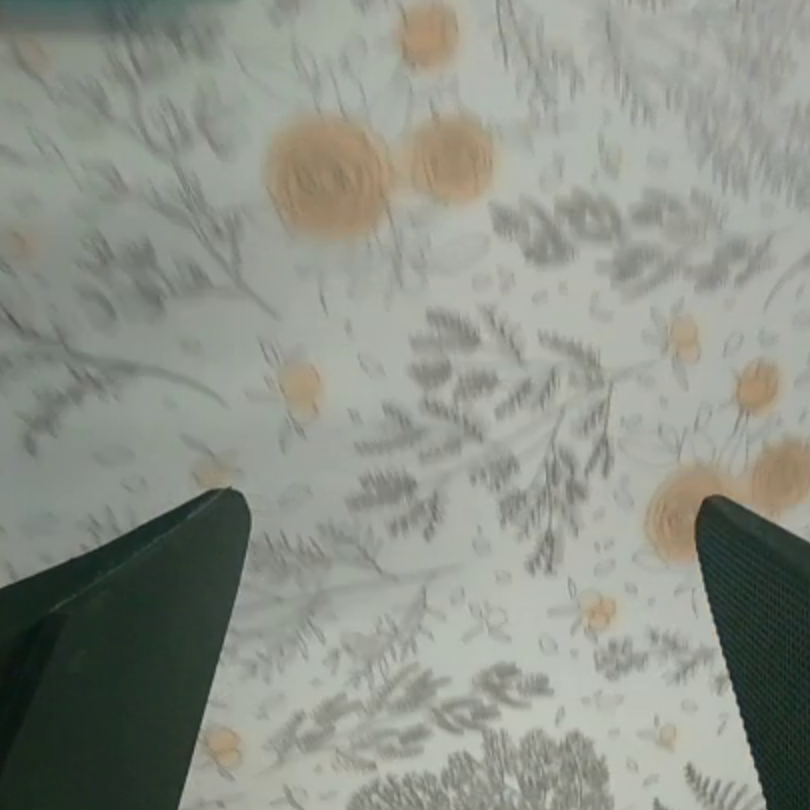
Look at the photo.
[request] How much more forward travel do the fingers need to be level with the flowery cloth near (49, 329)?
[reply] 9 cm
[request] What lateral offset do the fingertips have to make up to be aligned with the flowery cloth near (49, 329)?
[reply] left 13 cm
